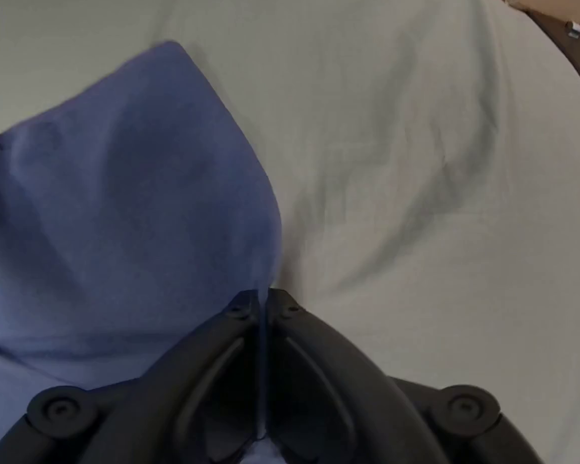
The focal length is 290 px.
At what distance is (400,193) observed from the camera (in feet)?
0.424

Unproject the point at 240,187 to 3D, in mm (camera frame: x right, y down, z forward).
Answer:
(-22, -20, 127)

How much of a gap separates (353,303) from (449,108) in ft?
0.412

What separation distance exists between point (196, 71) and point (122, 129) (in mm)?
53

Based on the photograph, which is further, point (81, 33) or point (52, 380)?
point (81, 33)

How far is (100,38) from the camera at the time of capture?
140mm

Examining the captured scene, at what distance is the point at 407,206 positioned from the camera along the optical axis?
128 mm

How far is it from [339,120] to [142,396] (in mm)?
137

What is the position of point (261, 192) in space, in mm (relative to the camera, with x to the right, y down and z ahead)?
(-13, -17, 124)

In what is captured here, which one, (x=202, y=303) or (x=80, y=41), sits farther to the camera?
(x=80, y=41)

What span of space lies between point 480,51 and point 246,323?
0.249 metres

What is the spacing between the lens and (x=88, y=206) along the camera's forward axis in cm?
11.9

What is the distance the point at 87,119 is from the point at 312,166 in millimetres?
129

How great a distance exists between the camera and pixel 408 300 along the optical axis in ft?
0.390

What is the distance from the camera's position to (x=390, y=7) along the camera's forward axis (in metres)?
0.167

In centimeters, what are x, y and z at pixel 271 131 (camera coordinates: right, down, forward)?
(-0.8, -4.8, 13.1)

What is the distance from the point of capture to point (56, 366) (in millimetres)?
103

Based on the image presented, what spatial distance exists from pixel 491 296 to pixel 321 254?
9.2 centimetres

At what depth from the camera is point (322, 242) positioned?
0.121 metres

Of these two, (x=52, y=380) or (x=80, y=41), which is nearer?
(x=52, y=380)

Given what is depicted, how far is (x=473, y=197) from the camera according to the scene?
13.2 centimetres
